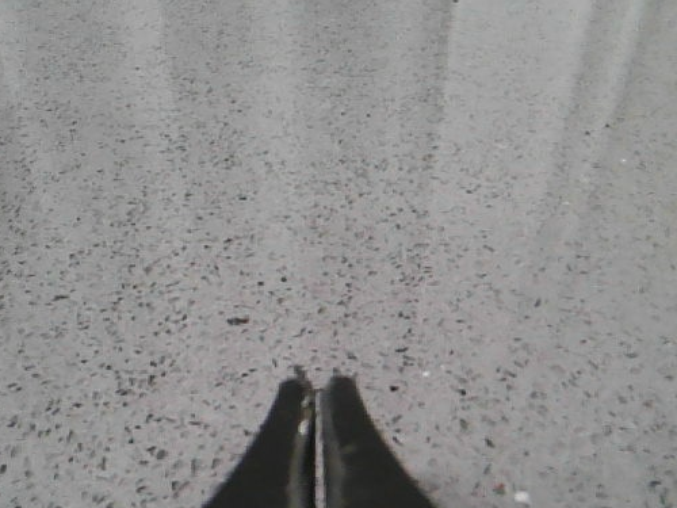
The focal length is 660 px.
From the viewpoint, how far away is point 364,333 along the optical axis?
191 mm

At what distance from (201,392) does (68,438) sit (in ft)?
0.109

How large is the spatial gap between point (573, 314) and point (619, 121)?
0.141 meters

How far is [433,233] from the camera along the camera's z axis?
0.760 ft

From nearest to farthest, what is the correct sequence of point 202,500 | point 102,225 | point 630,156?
point 202,500 → point 102,225 → point 630,156

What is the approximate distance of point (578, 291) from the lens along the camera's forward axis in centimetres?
20.8

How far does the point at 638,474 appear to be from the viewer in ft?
0.514

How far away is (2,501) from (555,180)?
0.698 feet

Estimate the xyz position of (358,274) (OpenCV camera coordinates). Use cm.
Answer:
(0.6, 0.6, 21.2)

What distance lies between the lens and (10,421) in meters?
0.163

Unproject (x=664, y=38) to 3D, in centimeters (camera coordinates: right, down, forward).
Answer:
(18.7, -12.4, 39.0)

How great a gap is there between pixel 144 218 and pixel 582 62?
25.2 centimetres

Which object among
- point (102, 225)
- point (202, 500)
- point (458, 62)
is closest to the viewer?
point (202, 500)

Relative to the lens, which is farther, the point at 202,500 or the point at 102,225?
the point at 102,225

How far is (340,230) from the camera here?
231mm

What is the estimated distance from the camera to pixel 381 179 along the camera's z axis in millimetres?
260

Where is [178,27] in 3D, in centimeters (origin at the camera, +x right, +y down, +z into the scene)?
(-9.6, -13.5, 39.3)

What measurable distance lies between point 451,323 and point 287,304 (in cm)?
4.9

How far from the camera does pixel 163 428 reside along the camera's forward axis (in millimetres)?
162

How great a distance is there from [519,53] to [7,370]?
30.4 cm

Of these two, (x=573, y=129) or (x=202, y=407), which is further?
(x=573, y=129)

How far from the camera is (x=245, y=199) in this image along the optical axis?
24.5 cm
